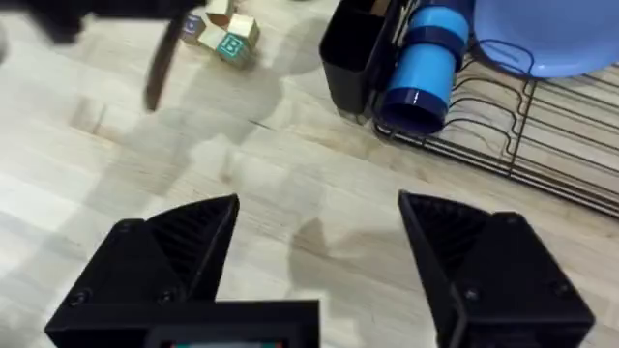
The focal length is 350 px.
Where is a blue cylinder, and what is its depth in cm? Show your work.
Position in the image: (416, 102)
Edge pixels: (400, 60), (453, 75)
Apparent size = sqrt((453 - 400)**2 + (75 - 60)**2) = 55 px
Physical size ~ 6.1 cm
Distance = focal length * physical size / apparent size = 350 * 6.1 / 55 = 38.8 cm
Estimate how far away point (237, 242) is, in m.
0.448
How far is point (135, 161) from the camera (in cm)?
47.6
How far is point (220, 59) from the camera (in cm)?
50.0
